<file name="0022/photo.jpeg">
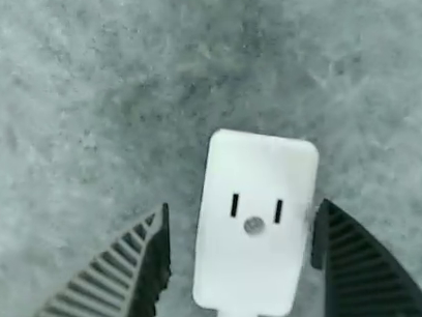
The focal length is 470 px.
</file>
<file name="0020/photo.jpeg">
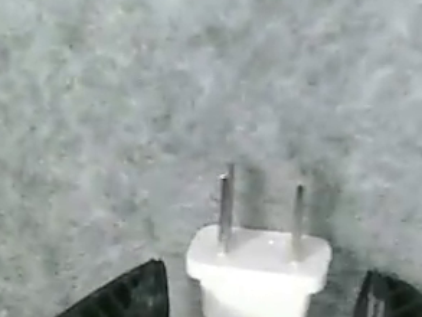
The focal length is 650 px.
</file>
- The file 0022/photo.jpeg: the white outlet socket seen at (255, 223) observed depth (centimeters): 13
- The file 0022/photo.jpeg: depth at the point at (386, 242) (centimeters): 14
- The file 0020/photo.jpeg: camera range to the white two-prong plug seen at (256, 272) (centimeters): 11
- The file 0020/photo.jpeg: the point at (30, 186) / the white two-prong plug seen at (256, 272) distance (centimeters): 5
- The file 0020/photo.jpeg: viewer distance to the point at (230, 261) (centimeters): 12
